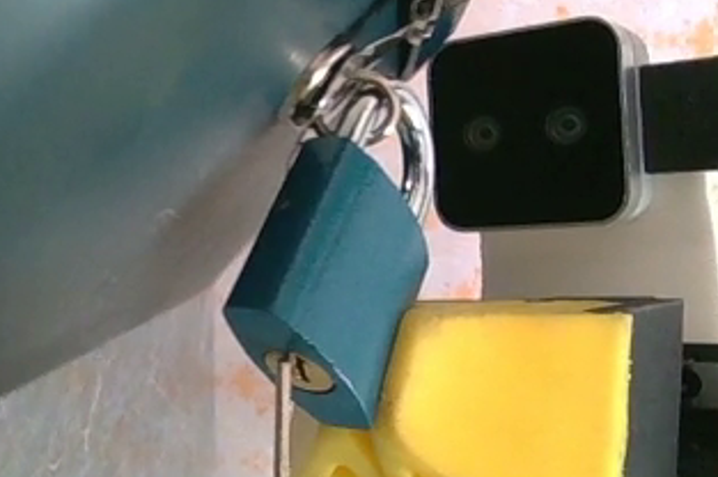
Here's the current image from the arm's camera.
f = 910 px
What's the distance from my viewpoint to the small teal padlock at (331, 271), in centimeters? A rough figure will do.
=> 10 cm
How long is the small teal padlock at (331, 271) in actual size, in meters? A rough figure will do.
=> 0.04 m
